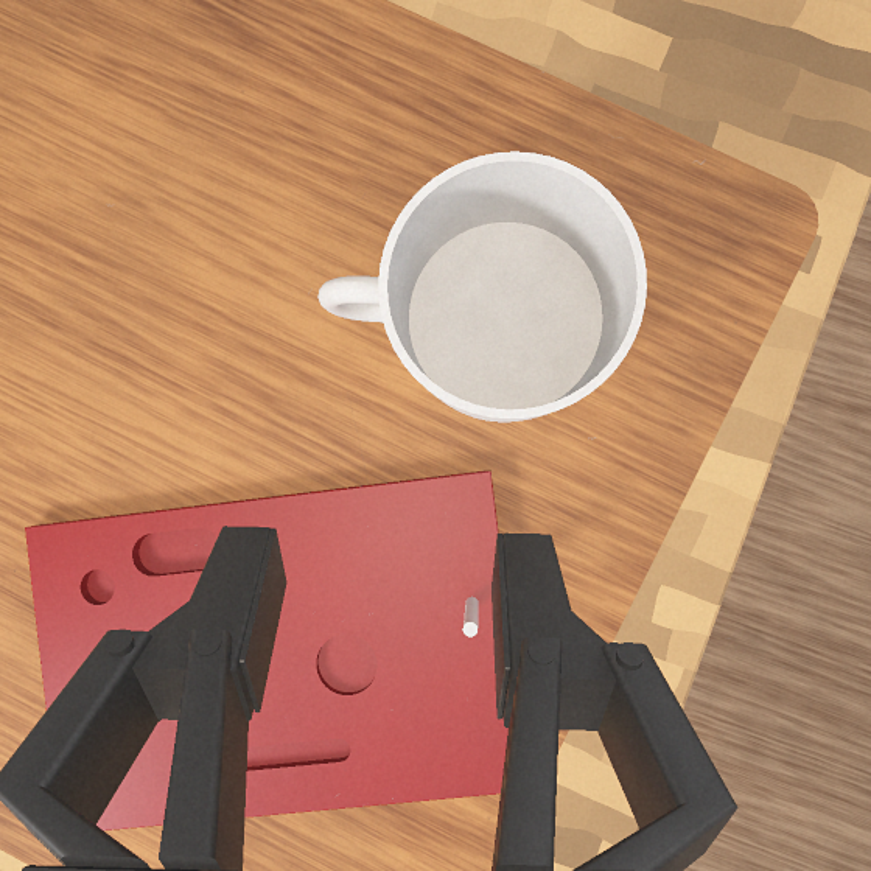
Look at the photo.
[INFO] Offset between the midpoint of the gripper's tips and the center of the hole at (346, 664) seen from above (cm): 8.6
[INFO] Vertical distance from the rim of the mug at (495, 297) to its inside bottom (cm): 7.2
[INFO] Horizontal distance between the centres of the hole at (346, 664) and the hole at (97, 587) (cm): 12.0
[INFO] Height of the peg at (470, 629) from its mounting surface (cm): 4.5
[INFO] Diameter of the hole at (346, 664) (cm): 2.8
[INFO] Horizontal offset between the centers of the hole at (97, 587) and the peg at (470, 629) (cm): 17.1
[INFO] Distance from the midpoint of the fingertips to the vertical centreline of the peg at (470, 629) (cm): 5.0
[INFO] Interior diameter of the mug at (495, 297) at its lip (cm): 8.7
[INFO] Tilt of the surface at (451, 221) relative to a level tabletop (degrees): 90
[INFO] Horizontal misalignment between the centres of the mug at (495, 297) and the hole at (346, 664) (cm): 17.0
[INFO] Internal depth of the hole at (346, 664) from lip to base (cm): 0.4
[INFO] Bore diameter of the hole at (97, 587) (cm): 1.6
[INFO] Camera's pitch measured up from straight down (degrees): 4
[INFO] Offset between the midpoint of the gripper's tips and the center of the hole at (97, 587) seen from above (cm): 16.2
